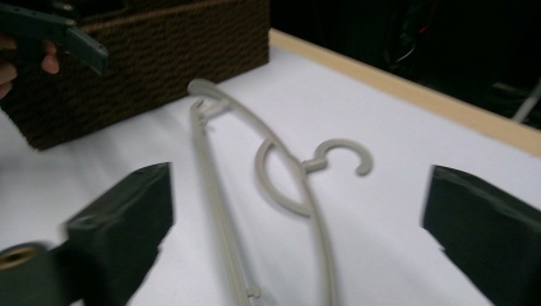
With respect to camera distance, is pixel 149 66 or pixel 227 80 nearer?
pixel 149 66

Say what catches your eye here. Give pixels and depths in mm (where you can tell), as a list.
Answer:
- hanger [214, 191]
- basket [146, 58]: 362 mm

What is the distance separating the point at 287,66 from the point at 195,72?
16.3cm

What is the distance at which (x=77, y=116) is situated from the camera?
0.348 m

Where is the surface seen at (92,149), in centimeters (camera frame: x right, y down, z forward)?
(-22.6, -0.5, 35.2)

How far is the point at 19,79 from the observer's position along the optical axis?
11.76 inches

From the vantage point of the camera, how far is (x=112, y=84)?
0.354m

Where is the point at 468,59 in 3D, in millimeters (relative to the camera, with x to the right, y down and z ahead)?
(935, -443, 1286)

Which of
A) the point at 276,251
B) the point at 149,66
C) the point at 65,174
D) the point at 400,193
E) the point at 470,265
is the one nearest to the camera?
the point at 470,265

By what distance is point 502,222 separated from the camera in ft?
0.209

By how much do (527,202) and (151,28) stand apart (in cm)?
45.6

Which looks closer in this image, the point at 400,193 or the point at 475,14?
the point at 400,193

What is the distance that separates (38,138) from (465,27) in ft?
5.176

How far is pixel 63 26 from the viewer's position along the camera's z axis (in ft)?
0.763

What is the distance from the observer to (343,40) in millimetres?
1418

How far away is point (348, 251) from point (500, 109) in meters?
1.680

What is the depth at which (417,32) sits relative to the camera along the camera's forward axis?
141.2 centimetres

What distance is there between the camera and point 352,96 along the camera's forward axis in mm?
414
